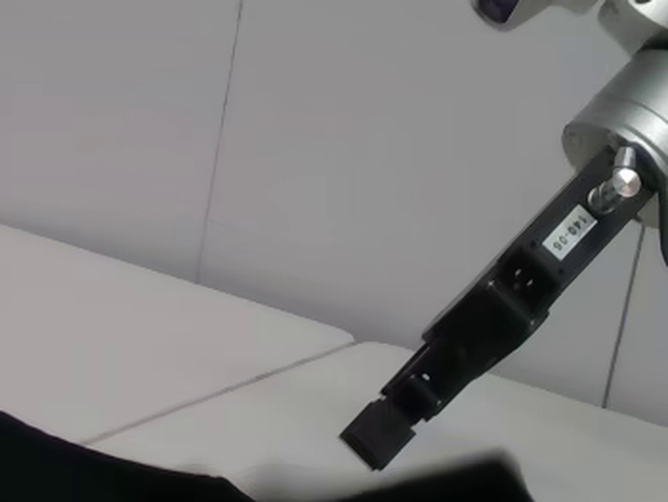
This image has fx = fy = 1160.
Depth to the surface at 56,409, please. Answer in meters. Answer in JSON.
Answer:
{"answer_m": 0.660}
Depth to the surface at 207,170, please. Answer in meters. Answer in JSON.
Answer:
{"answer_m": 0.996}
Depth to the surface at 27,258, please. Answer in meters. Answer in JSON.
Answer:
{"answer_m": 0.975}
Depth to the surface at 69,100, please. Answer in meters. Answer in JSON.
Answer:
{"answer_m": 1.043}
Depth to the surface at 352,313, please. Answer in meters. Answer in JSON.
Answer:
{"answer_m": 0.952}
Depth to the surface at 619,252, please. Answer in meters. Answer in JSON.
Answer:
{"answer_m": 0.854}
